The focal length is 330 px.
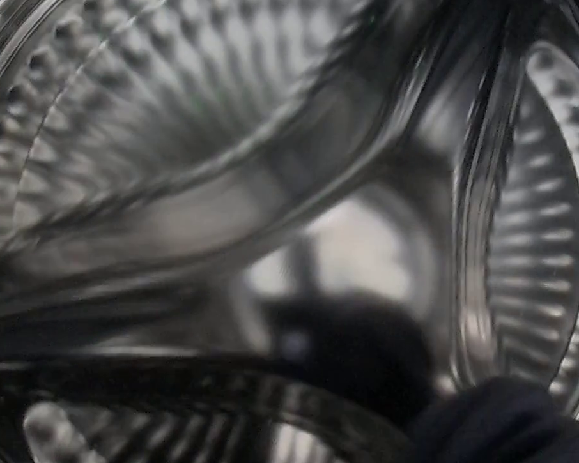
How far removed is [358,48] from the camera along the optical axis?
0.489ft

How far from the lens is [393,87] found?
14.7cm

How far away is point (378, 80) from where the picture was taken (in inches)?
5.79

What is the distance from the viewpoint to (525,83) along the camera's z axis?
0.552 ft

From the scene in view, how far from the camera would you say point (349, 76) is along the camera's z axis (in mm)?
147

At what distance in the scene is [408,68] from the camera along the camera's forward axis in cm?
14.7

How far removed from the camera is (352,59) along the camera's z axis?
149mm

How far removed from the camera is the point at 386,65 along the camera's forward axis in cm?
14.7
